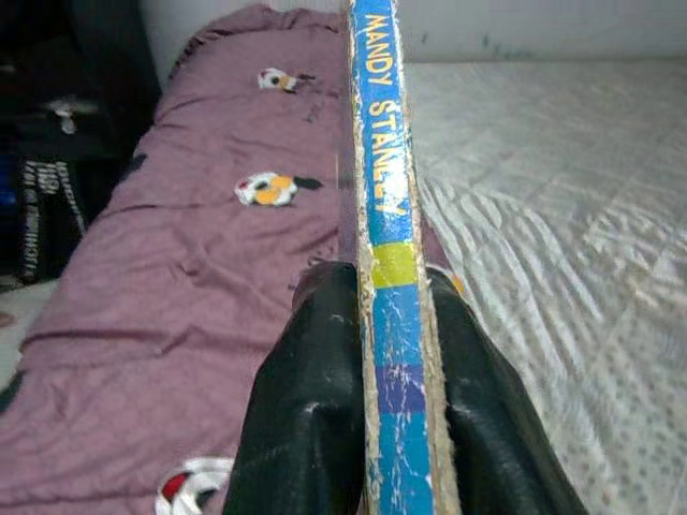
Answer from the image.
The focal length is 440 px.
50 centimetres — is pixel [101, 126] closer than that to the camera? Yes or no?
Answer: no
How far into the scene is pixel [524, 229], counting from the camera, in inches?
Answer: approximately 25.8 inches
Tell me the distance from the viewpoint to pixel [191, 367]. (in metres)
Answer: approximately 0.433 metres
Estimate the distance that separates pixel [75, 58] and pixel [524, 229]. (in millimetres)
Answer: approximately 961 millimetres
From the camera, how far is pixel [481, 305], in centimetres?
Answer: approximately 53.5 centimetres
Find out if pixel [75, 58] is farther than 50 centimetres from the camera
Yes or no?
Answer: yes
